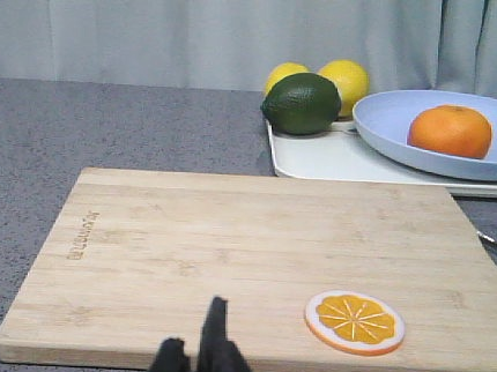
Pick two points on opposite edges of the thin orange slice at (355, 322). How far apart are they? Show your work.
Real size: about 5.8 cm
Edge pixels: (305, 308), (404, 336)
Size in the image = sqrt((404 - 305)^2 + (336 - 308)^2) = 103 px
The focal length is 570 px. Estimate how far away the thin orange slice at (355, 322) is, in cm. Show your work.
Depth = focal length * real size / size in the image = 570 * 5.8 / 103 = 32.1 cm
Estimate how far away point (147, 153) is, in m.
0.600
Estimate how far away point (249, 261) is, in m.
0.397
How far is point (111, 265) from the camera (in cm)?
38.6
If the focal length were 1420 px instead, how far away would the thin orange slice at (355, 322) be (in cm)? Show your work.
Depth = focal length * real size / size in the image = 1420 * 5.8 / 103 = 80.0 cm
